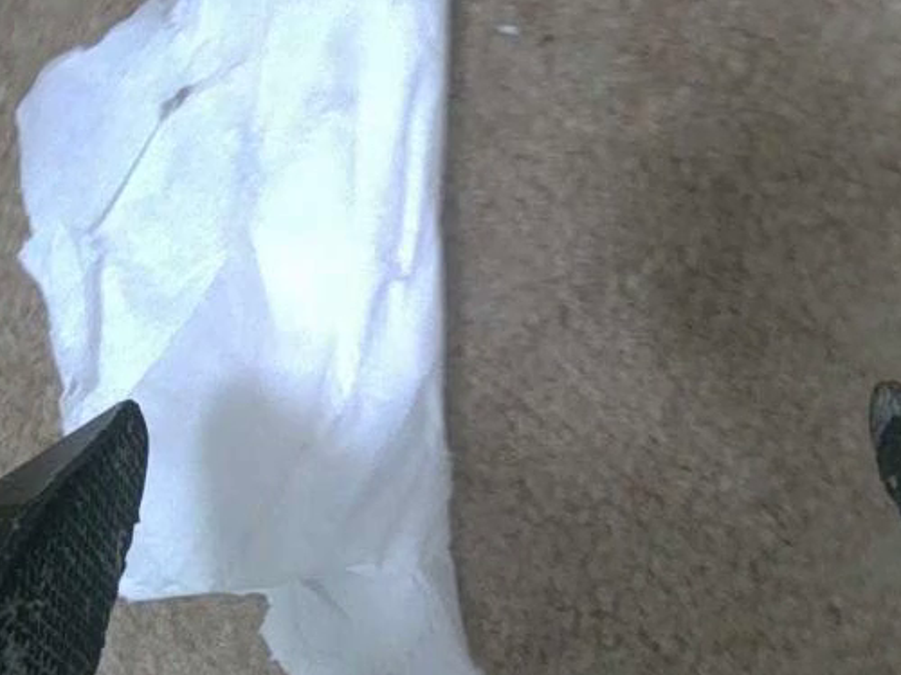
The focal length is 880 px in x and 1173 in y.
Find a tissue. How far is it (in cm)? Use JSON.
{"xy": [280, 279], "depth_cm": 15.4}
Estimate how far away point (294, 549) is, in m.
0.154
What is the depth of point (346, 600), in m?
0.152
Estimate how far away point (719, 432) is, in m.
0.159
